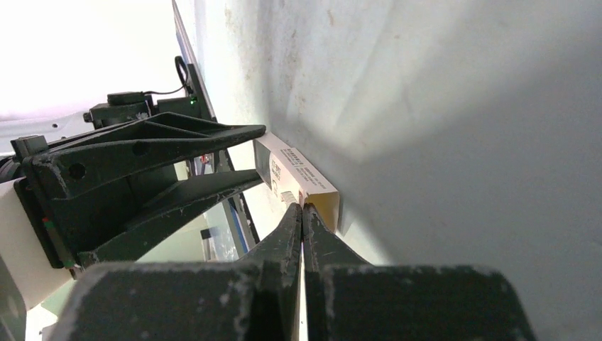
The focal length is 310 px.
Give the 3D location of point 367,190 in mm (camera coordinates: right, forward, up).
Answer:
(25, 122, -8)

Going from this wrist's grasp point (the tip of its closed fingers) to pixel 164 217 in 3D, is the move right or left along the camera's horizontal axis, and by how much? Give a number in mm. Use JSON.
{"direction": "left", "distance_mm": 83}

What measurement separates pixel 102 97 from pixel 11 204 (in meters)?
0.717

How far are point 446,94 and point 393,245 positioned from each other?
5.8cm

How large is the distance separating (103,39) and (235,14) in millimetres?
564

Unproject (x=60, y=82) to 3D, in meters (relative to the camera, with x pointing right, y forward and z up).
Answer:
(-0.541, 0.672, 0.196)

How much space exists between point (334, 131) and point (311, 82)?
0.030 meters

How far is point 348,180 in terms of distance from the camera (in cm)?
13.4

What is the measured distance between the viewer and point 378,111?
10.6 cm

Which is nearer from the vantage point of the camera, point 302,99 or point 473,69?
point 473,69

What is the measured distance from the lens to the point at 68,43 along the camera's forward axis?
0.621 m

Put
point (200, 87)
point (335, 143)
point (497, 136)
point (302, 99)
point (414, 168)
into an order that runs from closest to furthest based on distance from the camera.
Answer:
1. point (497, 136)
2. point (414, 168)
3. point (335, 143)
4. point (302, 99)
5. point (200, 87)

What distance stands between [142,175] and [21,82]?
68.6cm

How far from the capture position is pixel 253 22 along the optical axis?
20.7 centimetres

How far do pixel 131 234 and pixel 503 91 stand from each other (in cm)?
18.0

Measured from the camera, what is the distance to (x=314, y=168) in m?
0.157

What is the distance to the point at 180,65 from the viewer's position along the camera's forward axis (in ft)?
1.635

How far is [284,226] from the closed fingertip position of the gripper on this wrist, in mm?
43

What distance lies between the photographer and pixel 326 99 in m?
0.138

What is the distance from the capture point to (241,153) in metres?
0.320

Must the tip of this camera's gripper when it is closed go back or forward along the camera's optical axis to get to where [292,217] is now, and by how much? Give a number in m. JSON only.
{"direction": "back", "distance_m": 0.032}

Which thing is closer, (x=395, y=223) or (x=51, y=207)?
(x=395, y=223)

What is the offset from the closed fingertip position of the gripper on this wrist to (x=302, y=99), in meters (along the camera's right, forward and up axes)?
(0.000, 0.010, 0.055)

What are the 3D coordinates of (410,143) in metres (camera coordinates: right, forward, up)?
(0.033, 0.095, 0.008)

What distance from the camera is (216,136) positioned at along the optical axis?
0.639 feet

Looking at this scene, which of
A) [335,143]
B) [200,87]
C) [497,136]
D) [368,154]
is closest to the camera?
[497,136]

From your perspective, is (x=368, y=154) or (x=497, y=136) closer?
(x=497, y=136)
